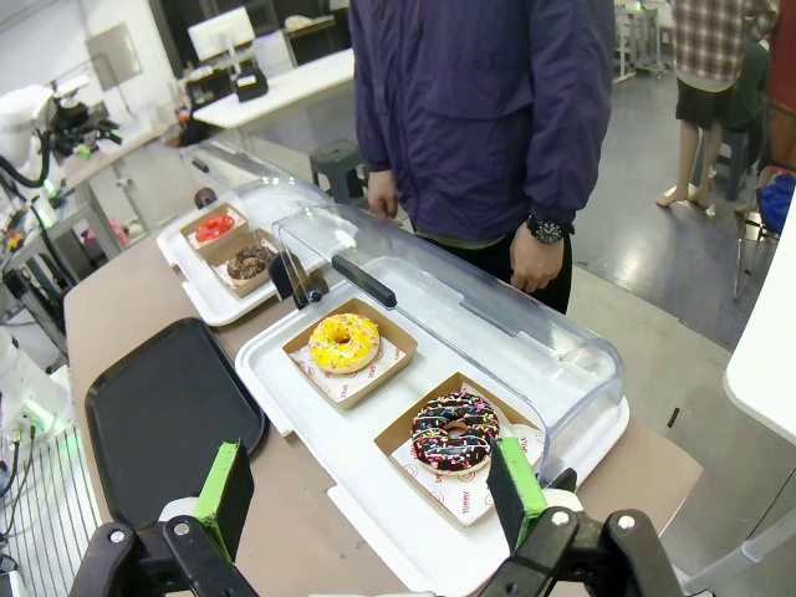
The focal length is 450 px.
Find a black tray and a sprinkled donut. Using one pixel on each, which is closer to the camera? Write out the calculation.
Black tray: pixel (162, 409), depth ~ 60.5 cm
Sprinkled donut: pixel (440, 450), depth ~ 44.6 cm
Compare the depths: 44.6 < 60.5
Closer to the camera: sprinkled donut
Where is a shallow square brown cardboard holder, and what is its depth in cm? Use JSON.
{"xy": [388, 328], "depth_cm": 60.9}
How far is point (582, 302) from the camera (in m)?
1.73
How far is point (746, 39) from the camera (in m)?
1.28
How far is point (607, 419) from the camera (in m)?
0.40
